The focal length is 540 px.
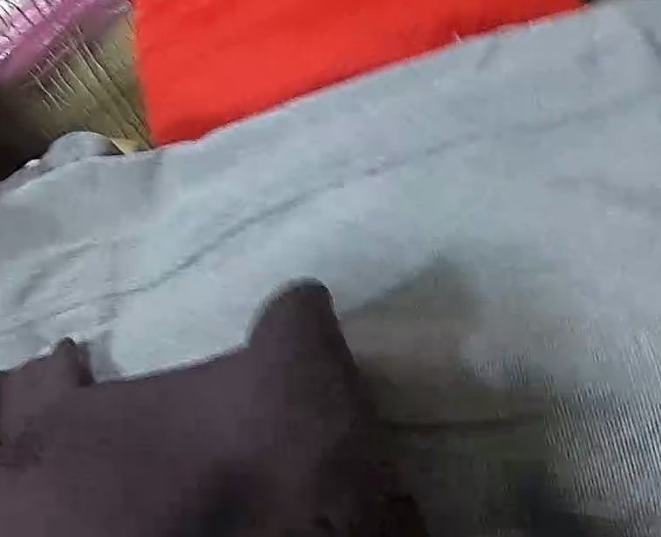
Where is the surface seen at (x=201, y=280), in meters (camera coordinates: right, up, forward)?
(-0.067, -0.005, 0.272)

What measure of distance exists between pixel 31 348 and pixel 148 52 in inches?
11.38

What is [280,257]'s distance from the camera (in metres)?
0.247

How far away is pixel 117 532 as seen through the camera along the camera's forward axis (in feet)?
0.522

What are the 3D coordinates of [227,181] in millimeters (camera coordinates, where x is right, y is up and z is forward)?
(-62, 52, 317)

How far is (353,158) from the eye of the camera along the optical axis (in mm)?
269

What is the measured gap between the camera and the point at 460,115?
9.94 inches

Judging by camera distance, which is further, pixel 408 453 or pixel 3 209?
pixel 3 209

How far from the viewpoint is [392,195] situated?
0.777 ft

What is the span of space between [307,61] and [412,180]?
18.7 cm

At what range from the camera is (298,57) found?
380 mm

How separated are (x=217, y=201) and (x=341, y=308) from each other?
13.5 cm

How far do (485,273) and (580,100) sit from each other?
0.108m

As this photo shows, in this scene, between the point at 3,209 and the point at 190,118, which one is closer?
the point at 3,209

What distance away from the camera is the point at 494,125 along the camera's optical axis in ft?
0.780

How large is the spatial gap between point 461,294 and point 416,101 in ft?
0.441

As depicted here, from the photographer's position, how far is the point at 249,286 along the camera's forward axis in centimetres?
24.6

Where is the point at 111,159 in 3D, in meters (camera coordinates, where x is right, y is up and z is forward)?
(-0.161, 0.082, 0.367)

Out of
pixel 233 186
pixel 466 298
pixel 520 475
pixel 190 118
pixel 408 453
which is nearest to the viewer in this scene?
pixel 520 475

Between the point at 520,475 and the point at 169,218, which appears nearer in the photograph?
the point at 520,475

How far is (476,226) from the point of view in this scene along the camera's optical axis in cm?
20.4

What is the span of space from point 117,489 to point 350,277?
122mm

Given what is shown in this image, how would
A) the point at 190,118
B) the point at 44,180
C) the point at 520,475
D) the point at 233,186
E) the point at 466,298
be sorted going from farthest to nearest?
1. the point at 190,118
2. the point at 44,180
3. the point at 233,186
4. the point at 466,298
5. the point at 520,475
